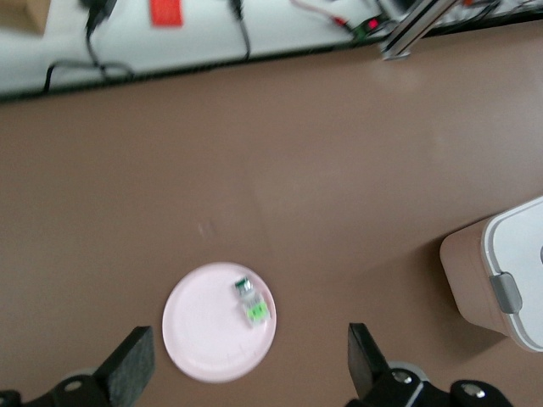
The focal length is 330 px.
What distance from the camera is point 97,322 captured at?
50.2cm

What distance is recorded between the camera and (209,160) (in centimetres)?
59.1

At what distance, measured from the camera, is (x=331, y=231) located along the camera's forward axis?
2.085 feet

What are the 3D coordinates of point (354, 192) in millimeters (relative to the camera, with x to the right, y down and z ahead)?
(162, -31, 664)

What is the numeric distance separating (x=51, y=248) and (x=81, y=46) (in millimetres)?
341

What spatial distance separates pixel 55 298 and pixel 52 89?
0.34 meters

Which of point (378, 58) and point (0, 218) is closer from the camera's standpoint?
point (0, 218)

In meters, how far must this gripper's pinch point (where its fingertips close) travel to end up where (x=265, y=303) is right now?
0.41

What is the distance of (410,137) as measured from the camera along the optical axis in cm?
72.4

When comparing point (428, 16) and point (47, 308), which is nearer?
point (47, 308)

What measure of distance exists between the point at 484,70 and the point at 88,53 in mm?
894

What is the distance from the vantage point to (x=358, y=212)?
659 millimetres

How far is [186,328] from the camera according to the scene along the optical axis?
0.53m

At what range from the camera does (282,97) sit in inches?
25.66

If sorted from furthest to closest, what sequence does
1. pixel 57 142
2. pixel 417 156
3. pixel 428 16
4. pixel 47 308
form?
pixel 417 156
pixel 428 16
pixel 57 142
pixel 47 308

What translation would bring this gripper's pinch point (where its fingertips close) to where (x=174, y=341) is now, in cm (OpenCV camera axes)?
(-14.9, 15.2, 35.8)

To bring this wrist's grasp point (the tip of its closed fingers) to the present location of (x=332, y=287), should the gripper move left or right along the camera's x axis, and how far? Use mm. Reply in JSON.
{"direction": "right", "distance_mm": 119}

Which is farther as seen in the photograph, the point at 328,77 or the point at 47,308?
the point at 328,77

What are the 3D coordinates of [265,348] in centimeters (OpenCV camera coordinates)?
(-1.5, 24.0, 55.8)

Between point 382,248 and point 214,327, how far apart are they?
35.7 centimetres

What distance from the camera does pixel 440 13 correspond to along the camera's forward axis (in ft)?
1.94

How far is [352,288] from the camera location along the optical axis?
2.066 ft

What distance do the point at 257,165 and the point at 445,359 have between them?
543mm

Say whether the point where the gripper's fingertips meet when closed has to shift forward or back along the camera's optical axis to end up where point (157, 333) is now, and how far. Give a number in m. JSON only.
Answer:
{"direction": "forward", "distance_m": 0.358}

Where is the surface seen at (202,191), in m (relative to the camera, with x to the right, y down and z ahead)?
(-0.126, -0.028, 0.579)

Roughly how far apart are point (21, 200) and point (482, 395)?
1.992ft

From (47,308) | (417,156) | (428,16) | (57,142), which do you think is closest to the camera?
(47,308)
